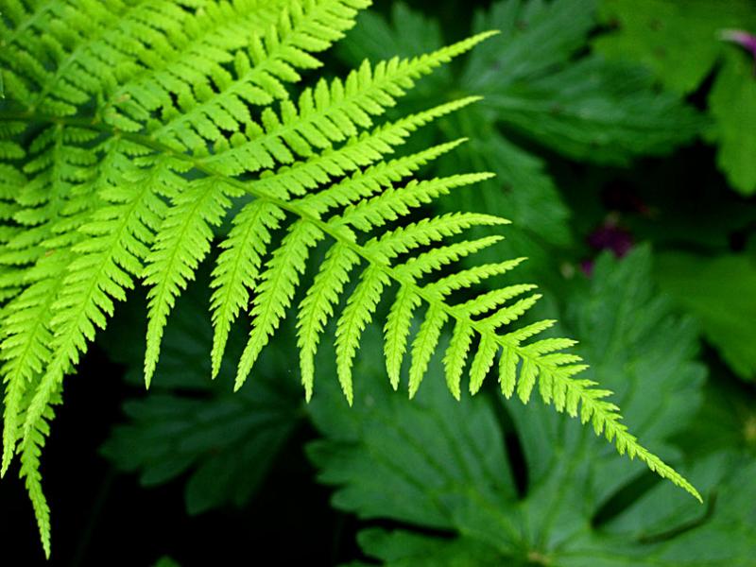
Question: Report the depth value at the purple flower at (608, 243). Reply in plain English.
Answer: Somewhere near 61.1 cm.

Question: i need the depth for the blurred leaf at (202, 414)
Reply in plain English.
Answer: Somewhere near 51.1 cm.

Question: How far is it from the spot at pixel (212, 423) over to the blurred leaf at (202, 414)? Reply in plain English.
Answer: I'd say 0.7 cm.

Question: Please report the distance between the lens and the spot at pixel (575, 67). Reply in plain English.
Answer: The depth is 54.5 cm.

